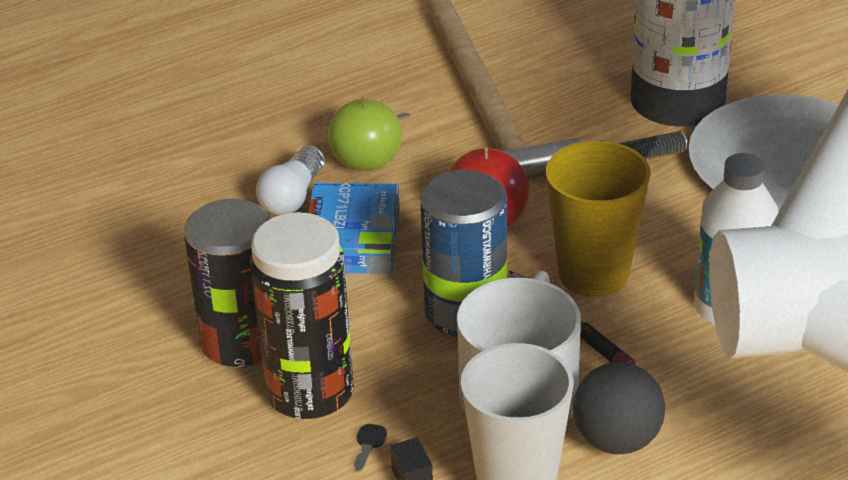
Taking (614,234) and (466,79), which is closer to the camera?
(614,234)

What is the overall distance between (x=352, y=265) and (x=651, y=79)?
0.34 m

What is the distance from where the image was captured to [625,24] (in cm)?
172.8

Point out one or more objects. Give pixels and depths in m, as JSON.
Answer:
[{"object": "can", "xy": [224, 279], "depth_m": 1.294}]

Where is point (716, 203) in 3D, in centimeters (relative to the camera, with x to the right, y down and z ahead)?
(22.2, -2.8, 132.5)

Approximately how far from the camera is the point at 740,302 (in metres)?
1.04

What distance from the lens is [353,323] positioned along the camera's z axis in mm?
1393

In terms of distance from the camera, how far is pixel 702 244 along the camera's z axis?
1350 millimetres

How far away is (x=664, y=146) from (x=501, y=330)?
0.29 m

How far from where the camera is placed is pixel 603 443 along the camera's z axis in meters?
1.24

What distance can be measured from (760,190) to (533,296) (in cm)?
18.9

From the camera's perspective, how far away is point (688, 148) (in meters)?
1.56

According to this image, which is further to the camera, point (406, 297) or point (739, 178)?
point (406, 297)

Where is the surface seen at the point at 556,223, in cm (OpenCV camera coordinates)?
(10.5, -1.3, 137.8)

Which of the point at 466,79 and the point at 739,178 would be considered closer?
the point at 739,178

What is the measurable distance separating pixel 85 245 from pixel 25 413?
20.2 centimetres

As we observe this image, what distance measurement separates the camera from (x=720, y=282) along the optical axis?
1.09 meters

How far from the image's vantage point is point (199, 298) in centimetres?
132.1
